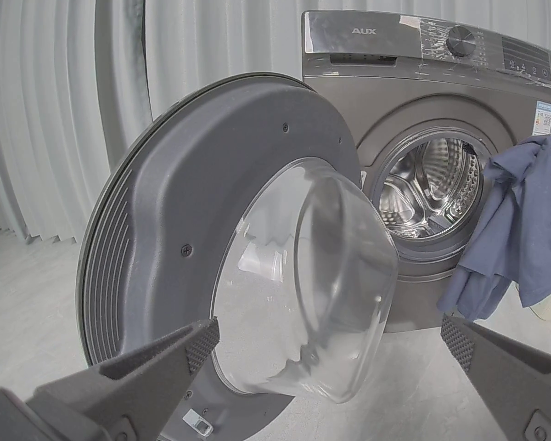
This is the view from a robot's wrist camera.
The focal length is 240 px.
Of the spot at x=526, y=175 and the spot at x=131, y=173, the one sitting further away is the spot at x=526, y=175.
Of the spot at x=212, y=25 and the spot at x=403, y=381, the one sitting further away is the spot at x=212, y=25.
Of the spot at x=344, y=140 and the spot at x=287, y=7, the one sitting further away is the spot at x=287, y=7.
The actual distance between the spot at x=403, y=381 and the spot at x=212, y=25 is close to 55 inches.
